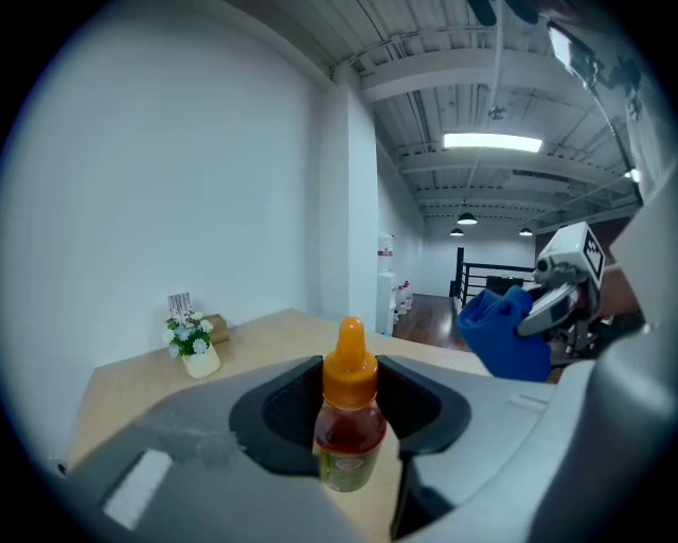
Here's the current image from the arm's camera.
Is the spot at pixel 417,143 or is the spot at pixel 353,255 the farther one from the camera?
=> the spot at pixel 417,143
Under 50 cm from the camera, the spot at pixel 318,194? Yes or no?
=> no
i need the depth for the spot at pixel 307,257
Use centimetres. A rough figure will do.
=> roughly 105 cm
